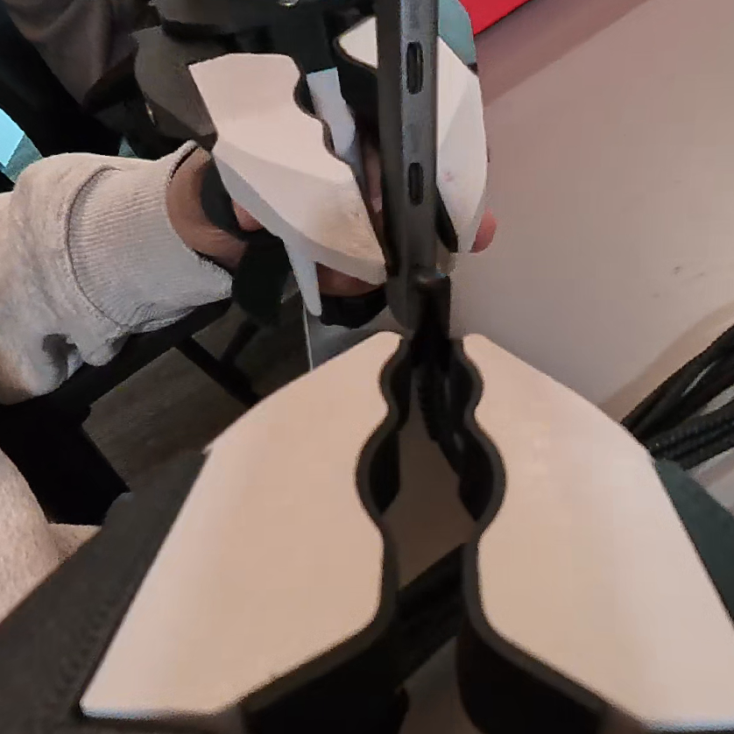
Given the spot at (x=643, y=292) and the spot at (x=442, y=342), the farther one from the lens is the spot at (x=643, y=292).
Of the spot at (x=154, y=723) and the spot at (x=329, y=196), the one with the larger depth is the spot at (x=329, y=196).
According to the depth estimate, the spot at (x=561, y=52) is 15 inches from the camera.
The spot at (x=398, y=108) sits 5 inches from the camera.
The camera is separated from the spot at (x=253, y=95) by 7 inches.
